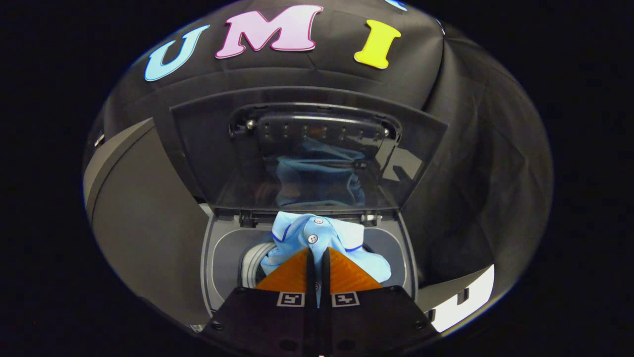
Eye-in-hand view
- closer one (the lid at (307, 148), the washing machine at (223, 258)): The lid.
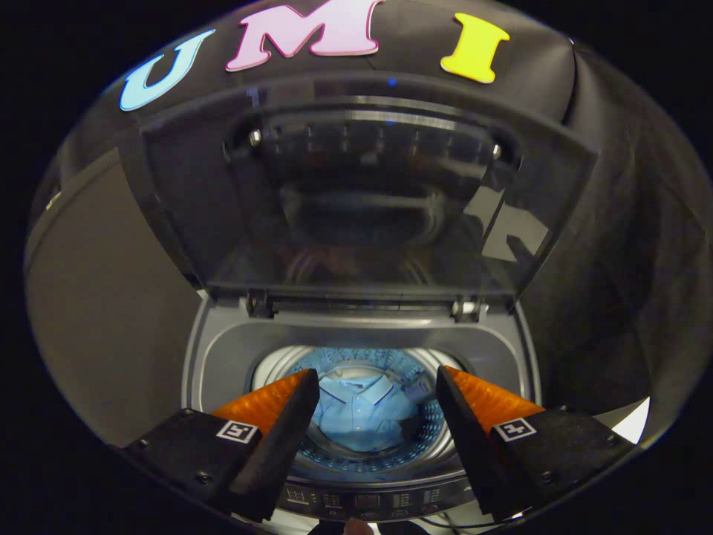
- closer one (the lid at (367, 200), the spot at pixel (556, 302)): The lid at (367, 200).
